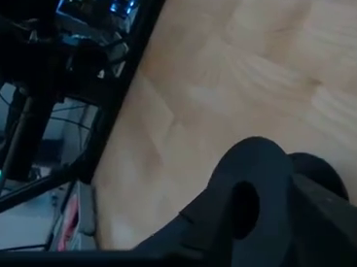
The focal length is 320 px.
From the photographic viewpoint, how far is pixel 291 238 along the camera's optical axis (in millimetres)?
94

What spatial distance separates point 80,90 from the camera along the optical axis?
1.687 ft

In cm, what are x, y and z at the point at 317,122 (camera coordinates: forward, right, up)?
(14.5, 6.7, 0.5)

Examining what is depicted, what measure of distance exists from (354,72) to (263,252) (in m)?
0.090

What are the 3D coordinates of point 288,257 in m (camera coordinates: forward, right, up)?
(0.096, 0.035, -0.040)

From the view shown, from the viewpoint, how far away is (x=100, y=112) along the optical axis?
0.535 meters

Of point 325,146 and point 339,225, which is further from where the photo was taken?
point 325,146

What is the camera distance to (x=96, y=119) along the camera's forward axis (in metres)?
0.540

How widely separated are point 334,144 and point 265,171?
4.8cm

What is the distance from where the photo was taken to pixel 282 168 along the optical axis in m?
0.102

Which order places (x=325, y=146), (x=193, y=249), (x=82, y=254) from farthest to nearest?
(x=325, y=146) > (x=193, y=249) > (x=82, y=254)

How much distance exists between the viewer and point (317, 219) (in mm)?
74

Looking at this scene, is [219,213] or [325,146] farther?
[325,146]

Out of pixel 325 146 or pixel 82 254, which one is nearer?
pixel 82 254

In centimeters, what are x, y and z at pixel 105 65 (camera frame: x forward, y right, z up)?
(51.8, -11.1, 10.6)

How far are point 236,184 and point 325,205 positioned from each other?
0.045 metres

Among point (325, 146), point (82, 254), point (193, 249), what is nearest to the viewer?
point (82, 254)

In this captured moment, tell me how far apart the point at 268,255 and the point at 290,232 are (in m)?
0.012

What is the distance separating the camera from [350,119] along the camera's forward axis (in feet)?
0.421

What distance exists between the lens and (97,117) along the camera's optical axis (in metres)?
0.538

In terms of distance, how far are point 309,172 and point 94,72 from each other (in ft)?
1.457

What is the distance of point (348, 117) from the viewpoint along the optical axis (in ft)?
0.424
